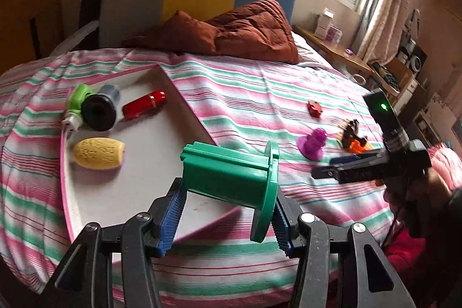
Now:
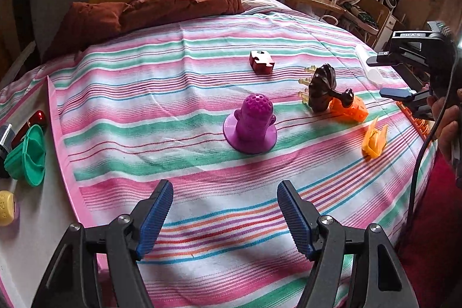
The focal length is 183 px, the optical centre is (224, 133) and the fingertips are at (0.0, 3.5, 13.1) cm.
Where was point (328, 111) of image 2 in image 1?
[350, 148]
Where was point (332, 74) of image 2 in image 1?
[357, 125]
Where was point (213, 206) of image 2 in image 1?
[297, 179]
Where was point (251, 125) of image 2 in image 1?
[316, 144]
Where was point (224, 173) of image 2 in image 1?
[299, 166]
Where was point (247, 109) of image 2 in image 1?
[315, 134]
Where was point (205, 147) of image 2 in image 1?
[289, 150]
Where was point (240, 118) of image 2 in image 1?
[310, 139]
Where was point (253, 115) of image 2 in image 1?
[318, 139]
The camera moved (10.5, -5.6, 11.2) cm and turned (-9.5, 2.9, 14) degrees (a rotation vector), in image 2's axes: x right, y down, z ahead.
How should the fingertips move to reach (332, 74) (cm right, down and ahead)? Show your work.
Match in image 1: (357, 125)
Lens distortion: too large to triangulate
Depth by eye ≈ 18.7 cm
Right of the camera ≈ 13.2 cm
Down from the camera ≈ -7.2 cm
Offset = (right, down, depth) − fingertips = (13.2, -7.2, 18.7) − (0.0, 3.5, 13.1) = (13.2, -10.7, 5.6) cm
If I closed now, would that point be between the fingertips? no
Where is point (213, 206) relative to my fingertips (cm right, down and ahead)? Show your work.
Match in image 1: (297, 179)
Lens distortion: too large to triangulate
Depth by eye ≈ 13.7 cm
Right of the camera ≈ -0.8 cm
Down from the camera ≈ 5.8 cm
Offset = (right, down, depth) − fingertips = (-0.8, 5.8, 13.7) − (0.0, 3.5, 13.1) = (-0.8, 2.3, 0.6) cm
If I closed now, would that point be between the fingertips? no
